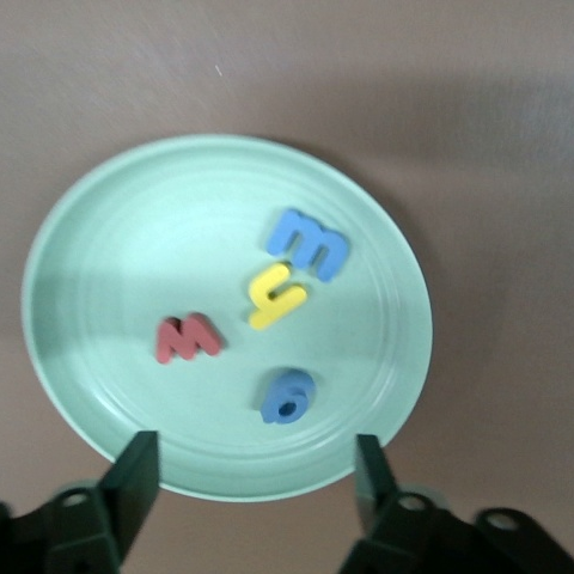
Q1. Figure out whether the green plate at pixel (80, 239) lies left or right of the hand.
A1. left

Q2. The small rounded blue letter sideways from the fingers: how far?
A2. 0.4 inches to the right

Q3. Which one, up or down in the camera frame, makes the tool point straight at the green plate?
A3. up

Q4. fingertips to the green plate, forward component along the gripper's axis only?
A4. 2.7 inches

